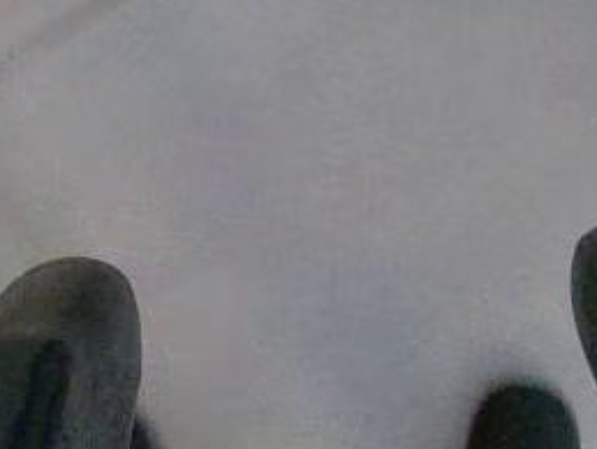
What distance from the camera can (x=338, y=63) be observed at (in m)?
0.647

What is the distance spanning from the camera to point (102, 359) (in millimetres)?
82

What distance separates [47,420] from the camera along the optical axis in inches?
2.65

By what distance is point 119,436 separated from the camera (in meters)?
0.089

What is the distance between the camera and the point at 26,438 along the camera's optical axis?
6.5 cm

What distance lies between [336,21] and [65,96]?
200 mm

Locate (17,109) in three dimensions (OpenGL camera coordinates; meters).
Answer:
(-0.205, 0.084, -0.661)

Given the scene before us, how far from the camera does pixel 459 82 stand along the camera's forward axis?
64.2 centimetres

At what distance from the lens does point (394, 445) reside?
0.638 metres

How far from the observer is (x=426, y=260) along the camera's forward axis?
64.1 cm

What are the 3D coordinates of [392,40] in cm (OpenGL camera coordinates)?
(6.3, 12.8, -64.4)

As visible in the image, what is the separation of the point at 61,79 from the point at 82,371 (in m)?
0.614

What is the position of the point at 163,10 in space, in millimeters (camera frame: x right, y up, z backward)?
(-97, 152, -650)

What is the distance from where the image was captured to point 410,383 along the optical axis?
63.9 centimetres
